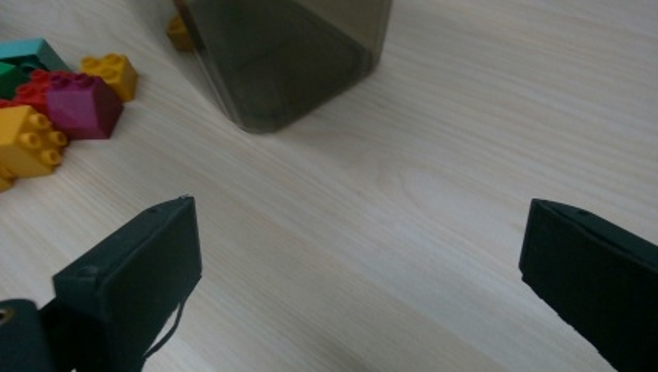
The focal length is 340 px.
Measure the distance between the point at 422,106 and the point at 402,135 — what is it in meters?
0.032

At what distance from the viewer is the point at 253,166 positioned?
211 mm

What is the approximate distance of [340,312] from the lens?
162 mm

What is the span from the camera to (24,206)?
20.2 centimetres

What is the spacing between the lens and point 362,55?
22.9 cm

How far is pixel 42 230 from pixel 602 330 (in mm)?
253

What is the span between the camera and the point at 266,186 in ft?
0.665

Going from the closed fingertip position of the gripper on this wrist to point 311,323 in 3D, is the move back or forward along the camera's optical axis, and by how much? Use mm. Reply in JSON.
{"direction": "forward", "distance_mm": 47}

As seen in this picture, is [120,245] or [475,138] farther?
[475,138]

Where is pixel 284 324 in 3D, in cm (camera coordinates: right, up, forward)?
(-2.1, -6.6, 16.0)

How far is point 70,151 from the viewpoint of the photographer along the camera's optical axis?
22.5 centimetres

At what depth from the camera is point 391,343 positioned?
15.3 centimetres

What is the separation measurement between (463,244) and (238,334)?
0.122m

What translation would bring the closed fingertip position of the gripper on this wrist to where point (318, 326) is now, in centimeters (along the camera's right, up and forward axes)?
(-1.3, -6.0, 4.6)

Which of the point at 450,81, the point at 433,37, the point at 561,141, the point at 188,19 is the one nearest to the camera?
the point at 188,19

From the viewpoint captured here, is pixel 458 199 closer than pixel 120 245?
No

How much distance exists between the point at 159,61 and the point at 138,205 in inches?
5.44

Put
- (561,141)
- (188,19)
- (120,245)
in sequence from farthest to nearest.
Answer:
(561,141) > (188,19) > (120,245)

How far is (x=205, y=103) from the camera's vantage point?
0.244 meters

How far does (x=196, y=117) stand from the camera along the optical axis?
23.7 cm

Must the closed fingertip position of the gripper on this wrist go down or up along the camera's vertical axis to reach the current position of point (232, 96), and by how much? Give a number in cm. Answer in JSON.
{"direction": "up", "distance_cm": 5.7}

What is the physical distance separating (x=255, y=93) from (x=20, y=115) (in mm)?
143

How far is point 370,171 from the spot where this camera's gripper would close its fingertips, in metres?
0.096

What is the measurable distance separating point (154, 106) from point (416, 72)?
195 millimetres

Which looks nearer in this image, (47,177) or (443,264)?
(443,264)

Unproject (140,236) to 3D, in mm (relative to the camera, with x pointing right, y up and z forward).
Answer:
(-37, -10, 67)

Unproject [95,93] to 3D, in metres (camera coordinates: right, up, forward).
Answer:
(-0.152, 0.060, 0.219)
